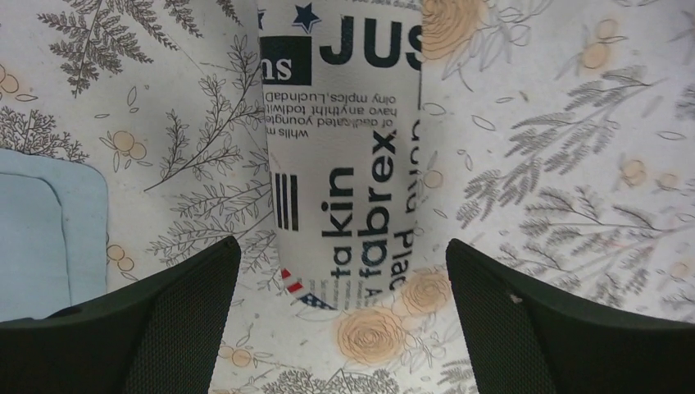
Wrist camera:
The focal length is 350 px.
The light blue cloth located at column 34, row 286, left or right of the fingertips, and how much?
Should be 17 cm to the left.
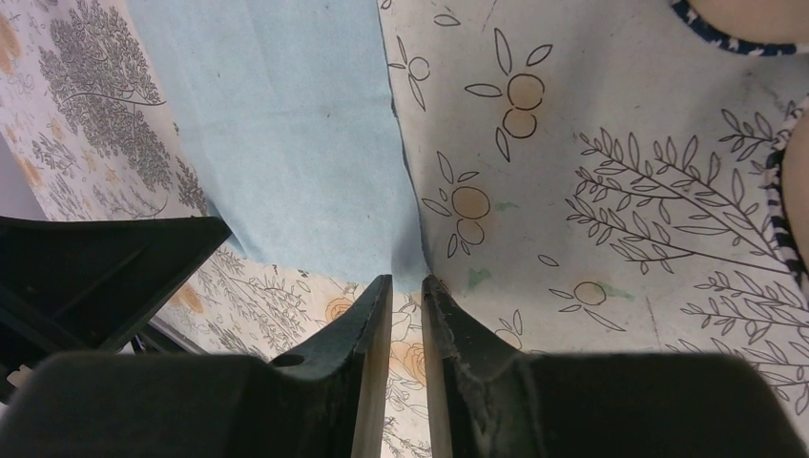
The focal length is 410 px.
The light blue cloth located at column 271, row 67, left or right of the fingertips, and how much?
Should be 5 cm to the left.
